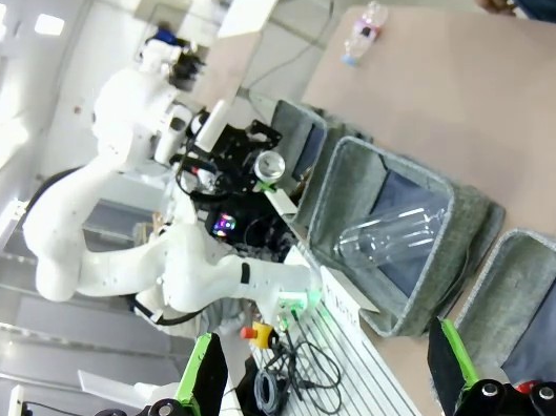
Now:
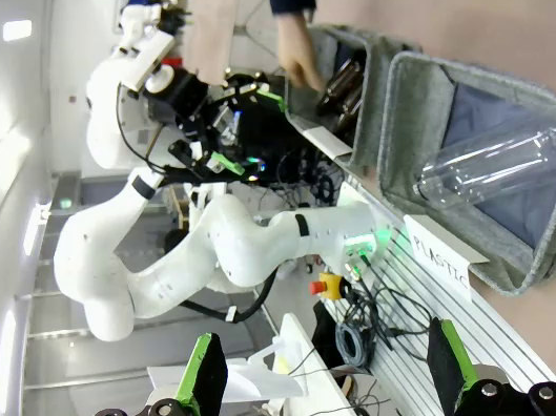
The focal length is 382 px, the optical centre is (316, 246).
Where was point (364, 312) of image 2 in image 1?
[284, 363]
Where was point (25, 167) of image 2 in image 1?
[16, 159]
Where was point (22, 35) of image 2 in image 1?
[52, 32]
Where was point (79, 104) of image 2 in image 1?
[82, 117]
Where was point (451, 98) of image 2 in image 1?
[382, 181]
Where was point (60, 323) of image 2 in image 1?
[6, 317]
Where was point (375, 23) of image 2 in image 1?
[344, 112]
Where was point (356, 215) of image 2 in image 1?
[295, 274]
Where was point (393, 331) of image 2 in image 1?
[306, 383]
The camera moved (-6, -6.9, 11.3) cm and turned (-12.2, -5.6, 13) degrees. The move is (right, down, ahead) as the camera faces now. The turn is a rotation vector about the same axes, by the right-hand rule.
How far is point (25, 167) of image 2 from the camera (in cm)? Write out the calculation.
Same point in image 1: (16, 159)
Lens distortion: too large to triangulate
Depth by eye ≈ 382.8 cm
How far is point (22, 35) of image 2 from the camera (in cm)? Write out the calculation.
Same point in image 1: (52, 32)
Lens distortion: too large to triangulate
Depth by eye ≈ 303.5 cm
